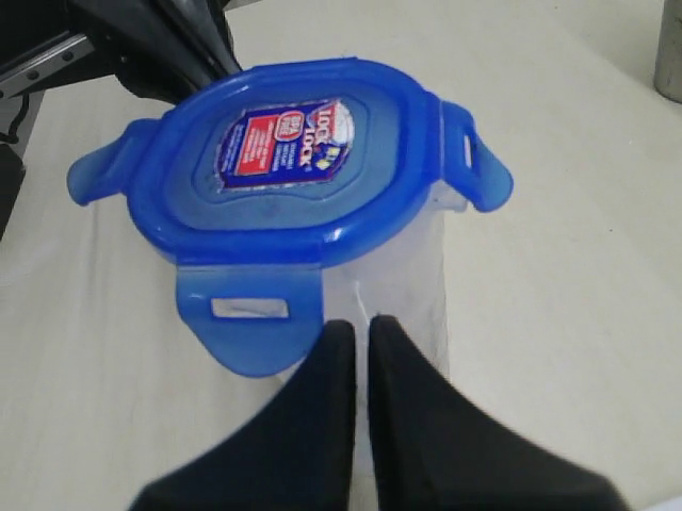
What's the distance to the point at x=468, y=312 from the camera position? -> Around 12.2 inches.
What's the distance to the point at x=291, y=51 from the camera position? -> Around 22.2 inches.
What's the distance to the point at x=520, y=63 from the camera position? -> Around 18.5 inches.
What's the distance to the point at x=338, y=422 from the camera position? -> Around 2.9 inches.
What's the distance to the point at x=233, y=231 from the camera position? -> Around 4.9 inches.
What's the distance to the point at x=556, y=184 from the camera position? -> Around 14.3 inches.
